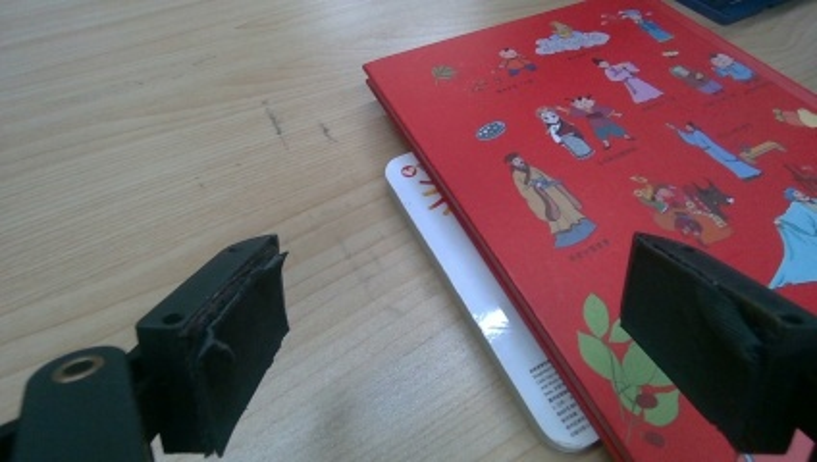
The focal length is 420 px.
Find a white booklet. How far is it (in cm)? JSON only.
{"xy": [548, 403], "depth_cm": 12.7}
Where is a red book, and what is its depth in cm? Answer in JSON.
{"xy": [596, 126], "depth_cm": 17.8}
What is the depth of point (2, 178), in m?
0.189
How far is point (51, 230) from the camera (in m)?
0.173
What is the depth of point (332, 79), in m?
0.235
